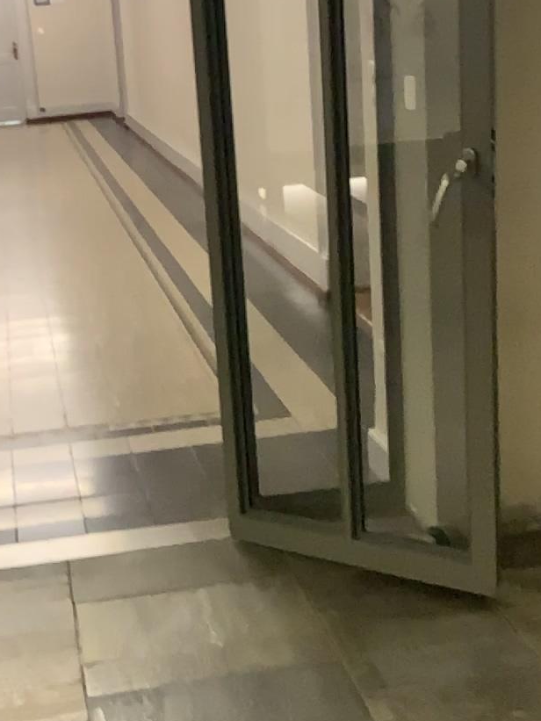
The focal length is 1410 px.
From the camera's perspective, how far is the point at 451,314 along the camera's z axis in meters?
3.61

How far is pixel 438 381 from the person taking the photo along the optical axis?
366 centimetres

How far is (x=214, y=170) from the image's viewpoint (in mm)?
3579

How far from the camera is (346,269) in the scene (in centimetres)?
346

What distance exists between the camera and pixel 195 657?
3234mm

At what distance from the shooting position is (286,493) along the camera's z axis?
13.3 ft

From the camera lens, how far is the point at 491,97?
3.53 meters

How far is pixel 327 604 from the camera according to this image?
11.4 feet
